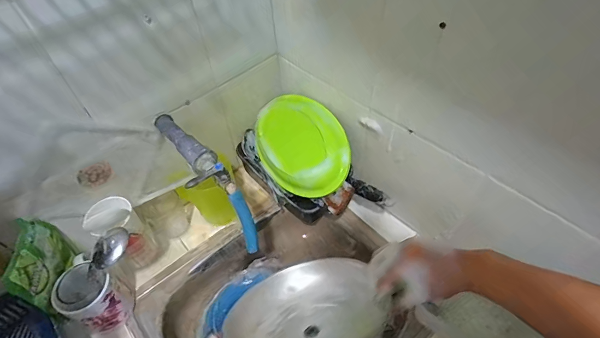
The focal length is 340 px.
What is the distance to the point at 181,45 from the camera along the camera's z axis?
0.52 m

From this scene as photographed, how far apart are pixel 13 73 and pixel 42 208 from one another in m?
0.20

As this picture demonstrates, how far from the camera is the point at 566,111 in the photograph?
1.043ft

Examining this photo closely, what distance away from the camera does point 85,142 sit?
1.635 feet

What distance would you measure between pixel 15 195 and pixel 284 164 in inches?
15.54

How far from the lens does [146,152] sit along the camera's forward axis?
22.63 inches

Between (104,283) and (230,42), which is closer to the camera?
(104,283)

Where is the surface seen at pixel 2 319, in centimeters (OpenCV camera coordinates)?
(-38.1, 19.3, 43.5)

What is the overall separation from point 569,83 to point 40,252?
0.67 m

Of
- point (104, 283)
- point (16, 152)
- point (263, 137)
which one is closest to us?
point (16, 152)

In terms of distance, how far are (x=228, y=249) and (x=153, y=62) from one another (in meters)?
0.37

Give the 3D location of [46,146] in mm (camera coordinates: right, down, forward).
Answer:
(-345, -31, 461)

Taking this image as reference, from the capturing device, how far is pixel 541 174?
390 mm

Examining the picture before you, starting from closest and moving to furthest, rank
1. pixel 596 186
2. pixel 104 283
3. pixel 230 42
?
pixel 596 186, pixel 104 283, pixel 230 42

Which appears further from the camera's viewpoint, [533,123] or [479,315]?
[479,315]

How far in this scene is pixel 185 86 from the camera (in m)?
0.57

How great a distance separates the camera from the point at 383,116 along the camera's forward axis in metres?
0.54

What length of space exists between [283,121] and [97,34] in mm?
309

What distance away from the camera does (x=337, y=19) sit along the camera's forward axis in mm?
496

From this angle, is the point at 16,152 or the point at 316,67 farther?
the point at 316,67

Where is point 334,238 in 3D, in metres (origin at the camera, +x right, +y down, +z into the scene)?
(0.075, 0.152, 0.741)

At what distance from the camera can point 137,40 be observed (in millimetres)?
468

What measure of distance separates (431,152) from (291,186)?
0.25 metres
